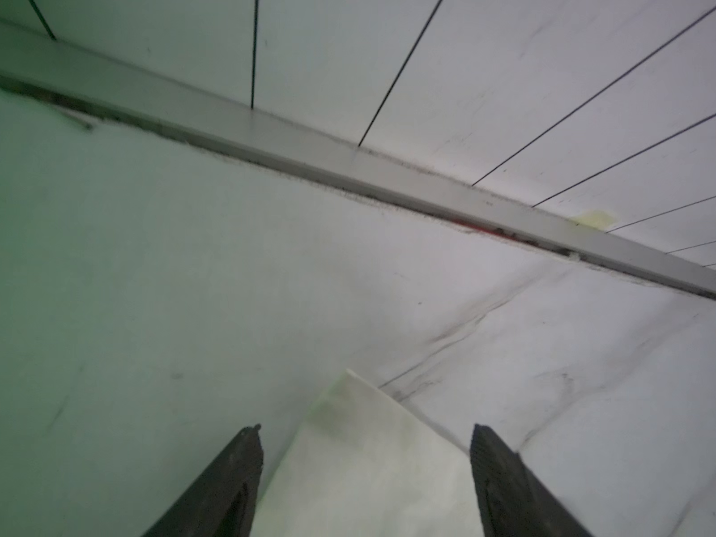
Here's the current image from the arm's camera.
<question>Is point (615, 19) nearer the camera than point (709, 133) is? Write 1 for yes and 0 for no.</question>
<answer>1</answer>
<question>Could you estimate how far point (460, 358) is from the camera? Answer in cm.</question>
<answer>Point (460, 358) lies at roughly 14.5 centimeters from the camera.</answer>
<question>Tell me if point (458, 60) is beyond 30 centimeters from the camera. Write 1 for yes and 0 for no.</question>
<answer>0</answer>
